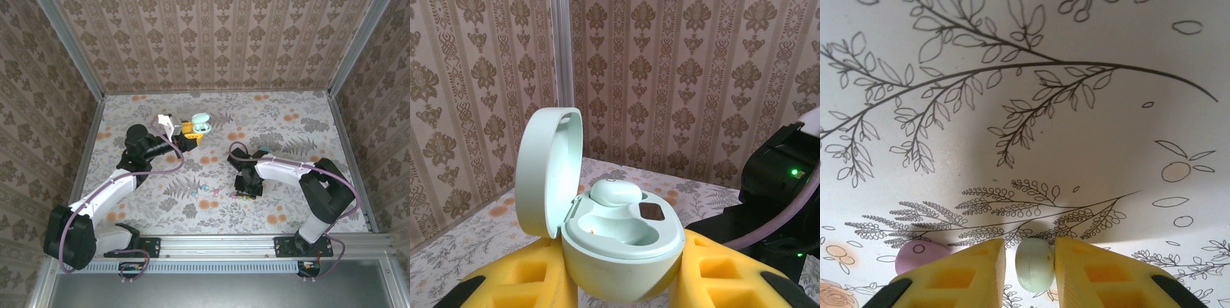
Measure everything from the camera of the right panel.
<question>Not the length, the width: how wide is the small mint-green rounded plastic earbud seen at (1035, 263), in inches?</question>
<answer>Just about 0.5in.</answer>
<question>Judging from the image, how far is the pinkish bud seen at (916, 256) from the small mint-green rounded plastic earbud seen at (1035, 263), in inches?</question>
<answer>My estimate is 1.8in.</answer>
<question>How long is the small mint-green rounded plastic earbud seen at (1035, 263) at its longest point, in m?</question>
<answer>I'd guess 0.020m.</answer>
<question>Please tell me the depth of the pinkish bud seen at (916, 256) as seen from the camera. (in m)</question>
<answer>Close to 0.093m.</answer>
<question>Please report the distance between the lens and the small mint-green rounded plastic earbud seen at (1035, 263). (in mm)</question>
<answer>About 89mm from the camera.</answer>
